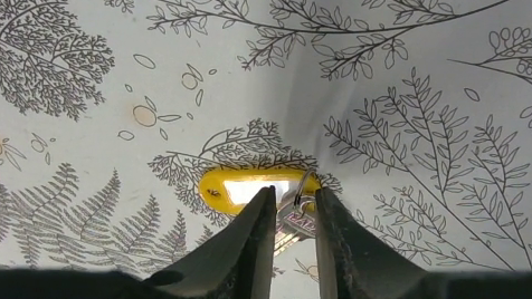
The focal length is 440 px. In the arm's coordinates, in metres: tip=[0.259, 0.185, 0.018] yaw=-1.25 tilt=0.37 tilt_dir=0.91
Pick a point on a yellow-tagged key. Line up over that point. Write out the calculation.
Yellow-tagged key: pixel (228, 191)
Going straight down, the gripper lands at: (302, 176)
Gap right in the image ≈ -0.029 m
Gap up in the image ≈ -0.011 m
Image right, in the arm's axes = (cos(yaw), sin(yaw)) = (cos(-1.25), sin(-1.25)) = (0.315, -0.949)
Image up, in the arm's axes = (-sin(yaw), cos(yaw)) = (0.949, 0.315)
Move = gap right × image right + gap up × image up = -0.029 × (0.315, -0.949) + (-0.011) × (0.949, 0.315) = (-0.020, 0.024) m
Target = tip + move = (0.259, 0.185) + (-0.020, 0.024) = (0.239, 0.209) m
Length of the move = √((-0.020)² + 0.024²) = 0.031 m
Lined up to begin with (within 0.02 m)? 0.031 ≥ 0.02, so no
